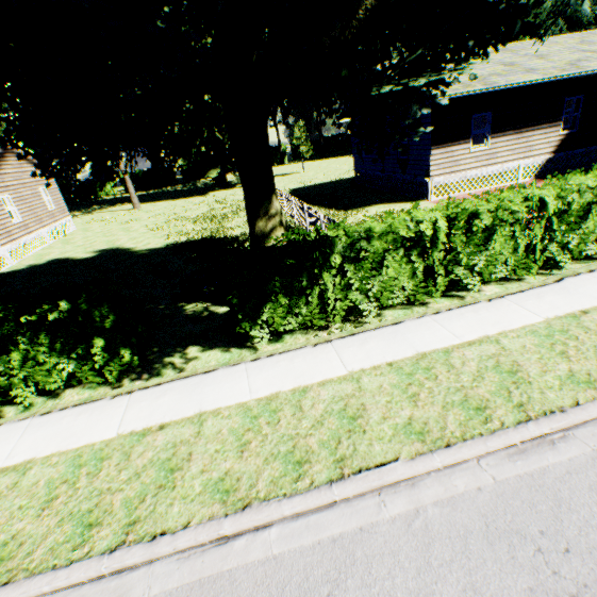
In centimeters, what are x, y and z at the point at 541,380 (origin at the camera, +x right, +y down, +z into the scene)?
(368, 125, 517)

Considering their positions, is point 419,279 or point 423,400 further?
point 419,279

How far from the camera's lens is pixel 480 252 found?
25.7 ft

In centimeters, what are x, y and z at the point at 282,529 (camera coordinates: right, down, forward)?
(-18, 266, 384)

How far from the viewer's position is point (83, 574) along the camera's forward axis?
3599 mm

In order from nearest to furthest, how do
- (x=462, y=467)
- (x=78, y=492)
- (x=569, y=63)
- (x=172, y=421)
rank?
(x=462, y=467) → (x=78, y=492) → (x=172, y=421) → (x=569, y=63)

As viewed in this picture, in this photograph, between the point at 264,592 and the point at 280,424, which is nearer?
the point at 264,592

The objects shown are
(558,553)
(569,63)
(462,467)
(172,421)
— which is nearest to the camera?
(558,553)

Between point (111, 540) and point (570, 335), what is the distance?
7.63 m

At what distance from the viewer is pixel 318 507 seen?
4.01 m

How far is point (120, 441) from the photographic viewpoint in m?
5.32

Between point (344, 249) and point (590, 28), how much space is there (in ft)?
244

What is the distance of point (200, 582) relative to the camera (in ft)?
11.4

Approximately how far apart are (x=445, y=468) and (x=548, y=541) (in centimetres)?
113

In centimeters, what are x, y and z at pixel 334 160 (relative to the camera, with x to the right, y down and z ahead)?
(528, -2018, 5048)

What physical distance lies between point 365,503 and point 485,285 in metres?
6.45

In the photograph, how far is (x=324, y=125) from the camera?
7352 mm

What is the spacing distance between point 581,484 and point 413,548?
2085mm

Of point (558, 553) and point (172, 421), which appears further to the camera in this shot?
point (172, 421)

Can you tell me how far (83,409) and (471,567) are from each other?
643 cm

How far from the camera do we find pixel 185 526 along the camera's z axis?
3.91 meters

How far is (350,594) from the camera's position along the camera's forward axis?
3.19 m

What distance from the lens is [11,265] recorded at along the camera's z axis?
19.1 metres
